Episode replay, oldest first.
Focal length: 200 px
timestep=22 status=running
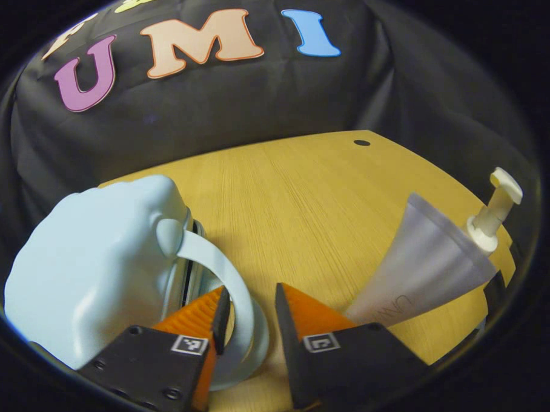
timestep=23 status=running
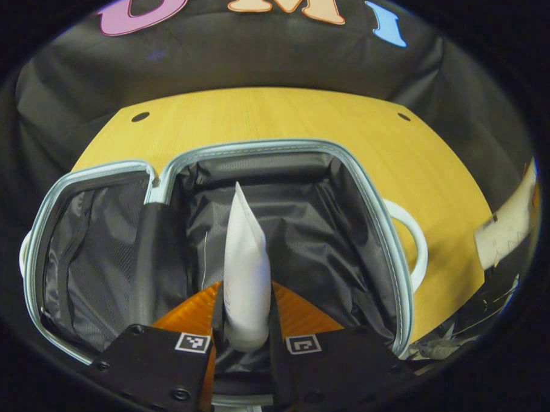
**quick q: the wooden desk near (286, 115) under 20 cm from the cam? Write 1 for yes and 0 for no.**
0

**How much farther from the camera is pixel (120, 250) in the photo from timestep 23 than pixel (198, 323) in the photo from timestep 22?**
7.4 cm

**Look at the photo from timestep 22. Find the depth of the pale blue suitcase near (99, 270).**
around 8.0 cm

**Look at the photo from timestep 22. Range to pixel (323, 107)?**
around 57.2 cm

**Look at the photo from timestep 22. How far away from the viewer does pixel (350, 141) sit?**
around 56.7 cm

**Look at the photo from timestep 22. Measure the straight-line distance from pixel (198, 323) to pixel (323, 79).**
around 72.4 cm

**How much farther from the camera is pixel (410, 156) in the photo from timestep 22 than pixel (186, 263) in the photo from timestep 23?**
29.1 cm

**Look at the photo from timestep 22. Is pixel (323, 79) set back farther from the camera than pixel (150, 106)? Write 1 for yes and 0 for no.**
1

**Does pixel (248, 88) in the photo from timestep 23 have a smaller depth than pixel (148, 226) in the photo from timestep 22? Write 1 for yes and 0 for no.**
0

